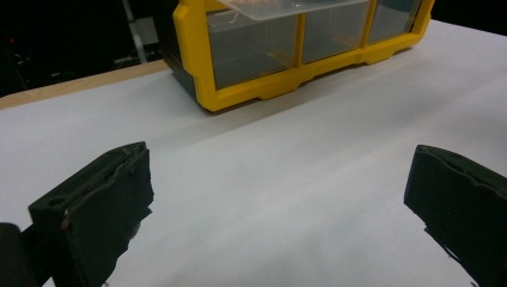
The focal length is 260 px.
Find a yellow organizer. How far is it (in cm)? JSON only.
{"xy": [242, 57], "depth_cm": 28.5}
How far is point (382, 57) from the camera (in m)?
0.398
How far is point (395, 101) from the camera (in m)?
0.315
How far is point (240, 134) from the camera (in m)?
0.271
